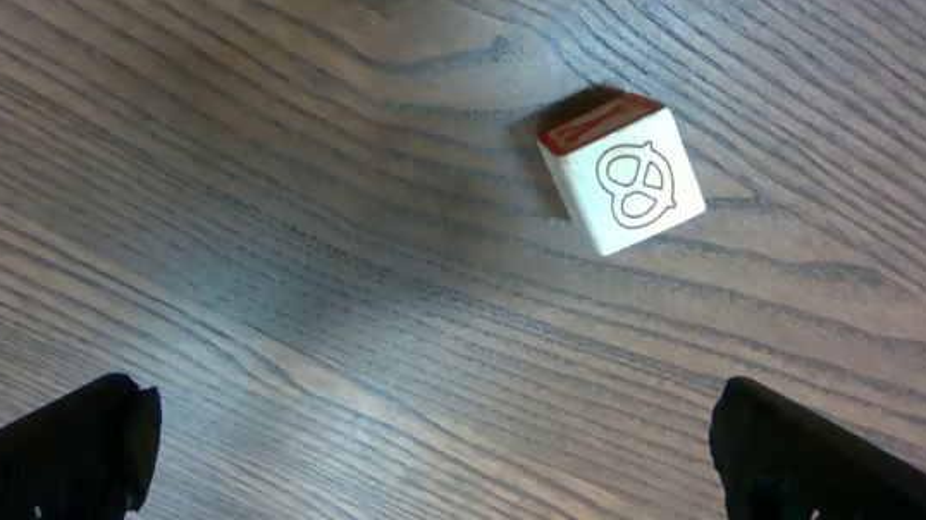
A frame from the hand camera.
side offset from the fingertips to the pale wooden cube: Right: 0.050 m
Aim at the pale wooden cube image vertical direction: Up
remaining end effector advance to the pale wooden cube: 0.060 m
